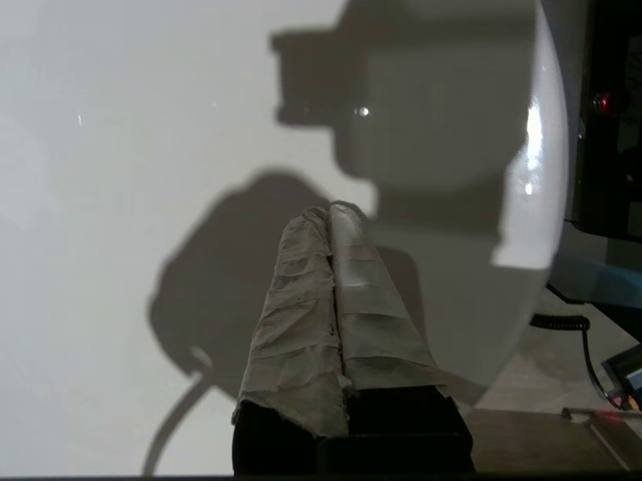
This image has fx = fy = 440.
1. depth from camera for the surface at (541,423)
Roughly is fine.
~0.81 meters
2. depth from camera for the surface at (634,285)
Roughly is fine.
~0.50 meters
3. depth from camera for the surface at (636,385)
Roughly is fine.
~0.74 meters
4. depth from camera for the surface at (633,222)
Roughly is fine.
~0.48 meters
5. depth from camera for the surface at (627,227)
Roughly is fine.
~0.49 meters
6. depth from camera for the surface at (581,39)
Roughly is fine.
~0.44 meters
